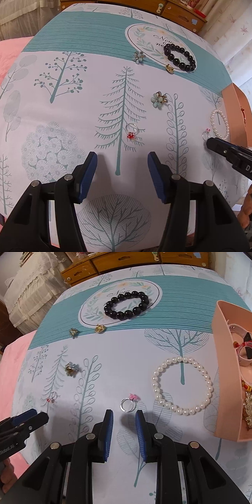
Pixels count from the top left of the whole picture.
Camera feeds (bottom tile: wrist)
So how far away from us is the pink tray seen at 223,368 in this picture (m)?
0.105 meters.
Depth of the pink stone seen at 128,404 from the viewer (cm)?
14.0 centimeters.
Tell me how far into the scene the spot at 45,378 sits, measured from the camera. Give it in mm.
208 millimeters.
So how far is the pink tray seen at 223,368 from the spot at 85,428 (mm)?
194 millimeters.
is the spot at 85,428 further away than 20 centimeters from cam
No.
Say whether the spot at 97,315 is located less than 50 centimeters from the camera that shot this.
Yes.
